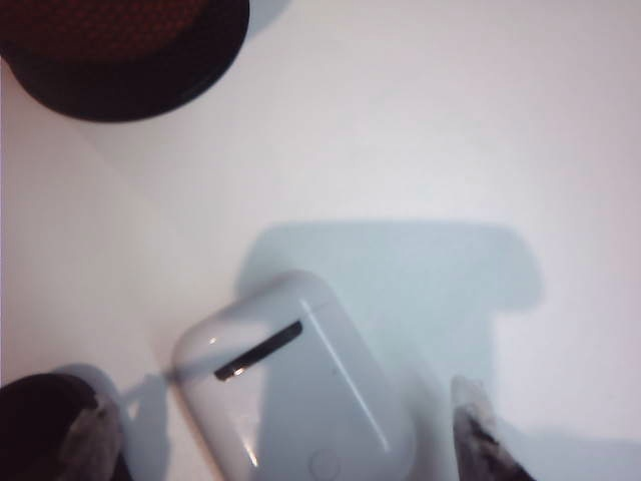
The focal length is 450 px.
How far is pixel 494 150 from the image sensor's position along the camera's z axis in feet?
0.490

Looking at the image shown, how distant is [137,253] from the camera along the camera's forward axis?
5.52 inches

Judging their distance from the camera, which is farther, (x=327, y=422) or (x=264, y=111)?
(x=264, y=111)

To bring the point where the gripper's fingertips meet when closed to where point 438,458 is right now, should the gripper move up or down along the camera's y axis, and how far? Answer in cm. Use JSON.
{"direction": "down", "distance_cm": 2.1}

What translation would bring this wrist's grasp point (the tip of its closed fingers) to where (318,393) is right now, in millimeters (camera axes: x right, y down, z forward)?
(7, -1, 12)

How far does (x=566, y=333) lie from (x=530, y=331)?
0.033 ft

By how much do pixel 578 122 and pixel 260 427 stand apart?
137 millimetres

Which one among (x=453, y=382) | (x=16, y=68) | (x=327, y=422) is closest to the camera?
(x=327, y=422)

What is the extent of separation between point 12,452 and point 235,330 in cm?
6.2

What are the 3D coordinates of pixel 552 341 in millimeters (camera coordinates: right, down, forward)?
(64, 29, 130)

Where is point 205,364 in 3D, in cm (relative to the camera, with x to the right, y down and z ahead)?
(-2.9, 3.0, 10.9)

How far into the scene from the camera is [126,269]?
5.46 inches

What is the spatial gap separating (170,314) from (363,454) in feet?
0.221

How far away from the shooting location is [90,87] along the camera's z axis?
140 millimetres

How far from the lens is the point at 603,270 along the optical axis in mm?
136

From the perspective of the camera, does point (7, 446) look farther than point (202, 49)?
No

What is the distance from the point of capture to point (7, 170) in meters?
0.150

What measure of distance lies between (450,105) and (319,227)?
62 millimetres

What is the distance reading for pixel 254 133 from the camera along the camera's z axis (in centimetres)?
15.2

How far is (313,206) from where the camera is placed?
14.4 centimetres

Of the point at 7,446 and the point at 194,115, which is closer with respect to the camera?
the point at 7,446

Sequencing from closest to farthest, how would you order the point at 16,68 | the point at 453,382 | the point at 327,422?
the point at 327,422 < the point at 453,382 < the point at 16,68

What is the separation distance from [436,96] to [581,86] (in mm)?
50

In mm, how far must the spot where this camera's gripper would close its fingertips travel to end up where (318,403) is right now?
14

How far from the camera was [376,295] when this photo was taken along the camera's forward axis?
13.5 cm

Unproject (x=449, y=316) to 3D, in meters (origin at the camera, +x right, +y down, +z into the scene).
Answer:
(0.036, 0.022, 0.133)

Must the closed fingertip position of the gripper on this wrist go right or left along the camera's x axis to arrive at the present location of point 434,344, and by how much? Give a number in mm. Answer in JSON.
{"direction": "right", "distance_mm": 40}
